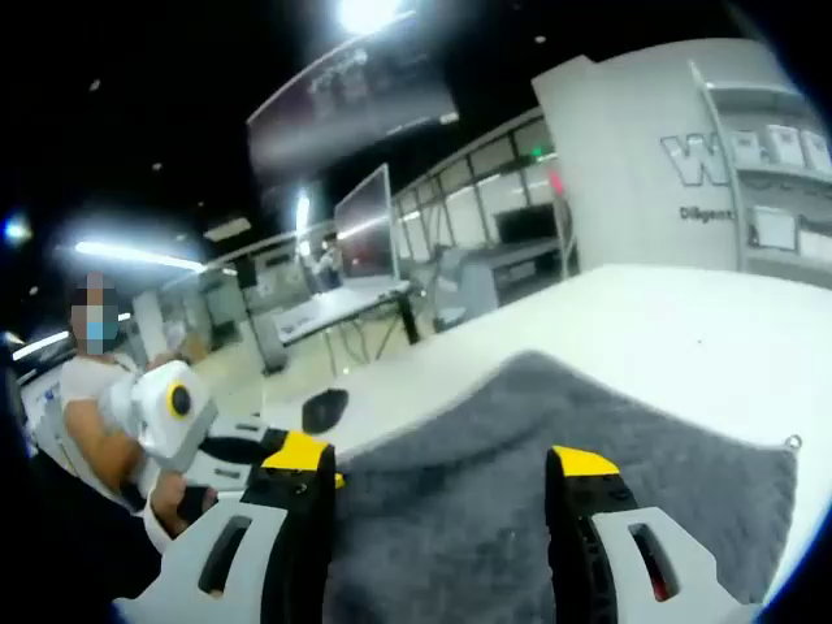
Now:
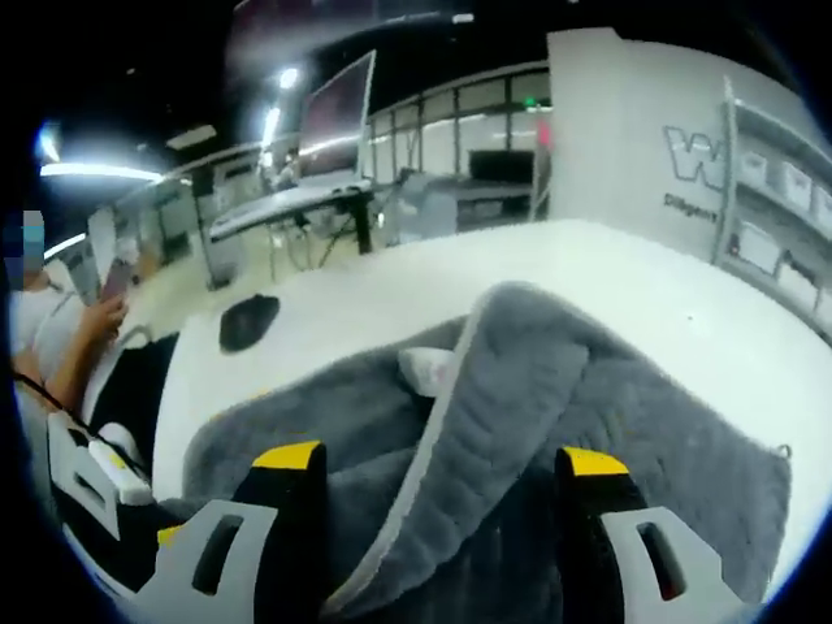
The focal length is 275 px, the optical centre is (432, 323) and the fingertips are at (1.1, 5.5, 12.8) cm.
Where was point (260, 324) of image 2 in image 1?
[335, 412]
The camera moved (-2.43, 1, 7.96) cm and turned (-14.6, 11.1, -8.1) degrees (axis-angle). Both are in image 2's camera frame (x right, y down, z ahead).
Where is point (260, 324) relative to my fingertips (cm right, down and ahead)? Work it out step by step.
Same point in image 1: (335, 412)
Lens distortion: too large to triangulate
Depth by eye: about 26.5 cm
Right of the camera: about -19.3 cm
Down from the camera: about 0.1 cm
From the fingertips = (right, down, depth) - fingertips = (-19.3, 0.1, 26.5) - (1.1, 5.5, 12.8) = (-20.4, -5.4, 13.7) cm
Would closing now pinch that exact spot? no
